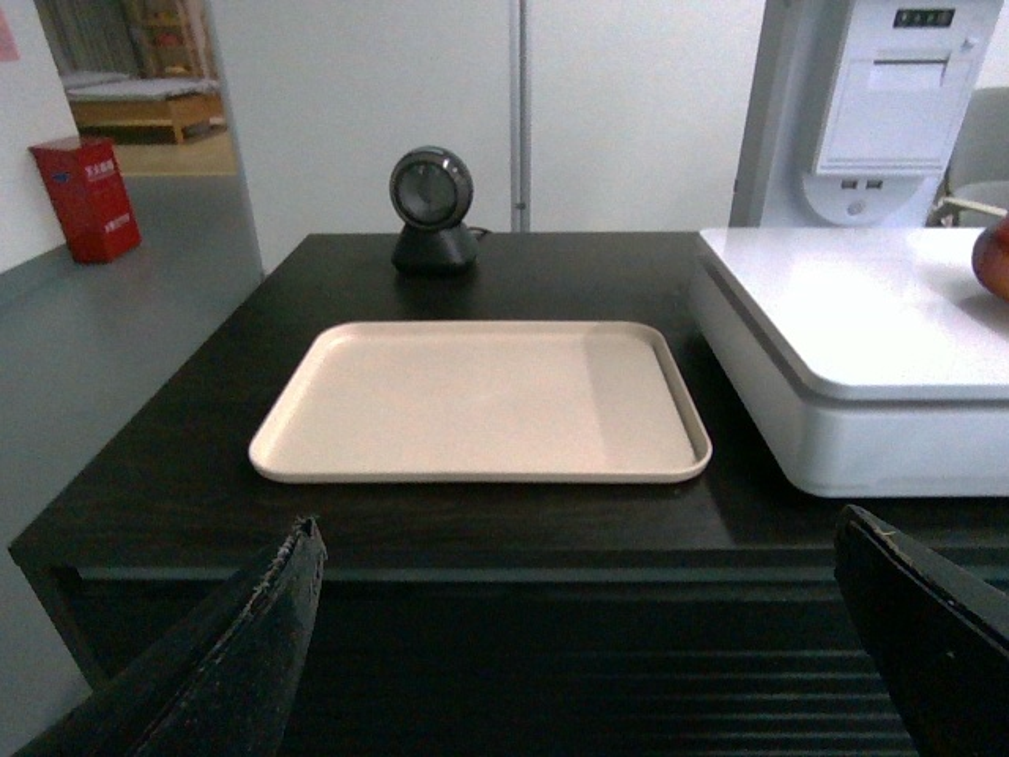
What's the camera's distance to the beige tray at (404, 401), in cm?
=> Roughly 48.3 cm
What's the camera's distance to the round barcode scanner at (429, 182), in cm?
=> Roughly 68.4 cm
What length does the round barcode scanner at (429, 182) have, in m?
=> Roughly 0.134 m
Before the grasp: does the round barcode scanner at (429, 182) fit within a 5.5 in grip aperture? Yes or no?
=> Yes
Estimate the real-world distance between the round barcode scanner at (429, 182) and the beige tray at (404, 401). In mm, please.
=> Roughly 309 mm
